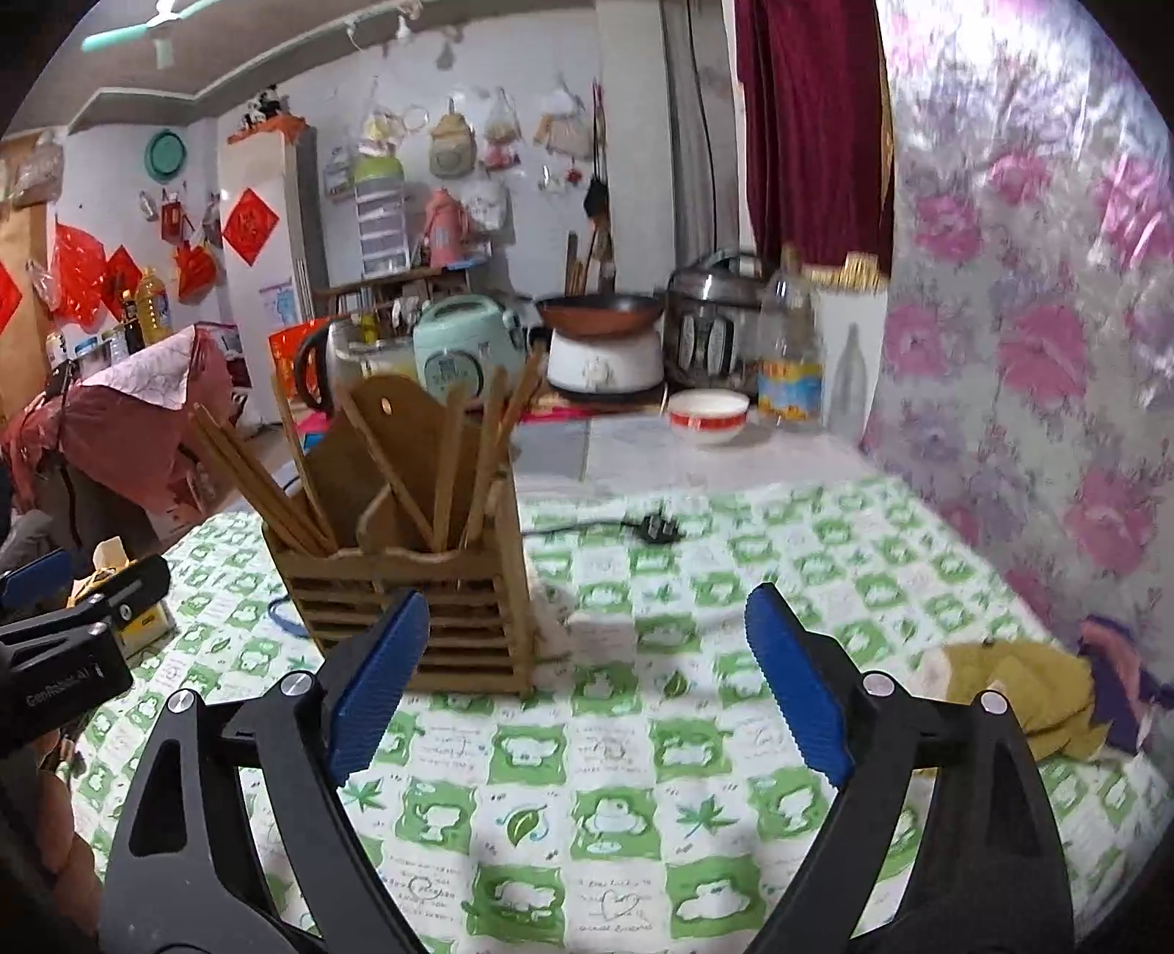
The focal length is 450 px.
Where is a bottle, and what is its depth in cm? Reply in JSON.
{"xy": [789, 346], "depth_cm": 63.6}
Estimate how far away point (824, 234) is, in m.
0.673
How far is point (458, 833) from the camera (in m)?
0.171
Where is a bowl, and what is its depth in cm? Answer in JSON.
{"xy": [706, 415], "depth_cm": 61.9}
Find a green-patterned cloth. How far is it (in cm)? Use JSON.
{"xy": [637, 806], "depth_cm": 18.4}
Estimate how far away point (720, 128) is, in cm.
174.4
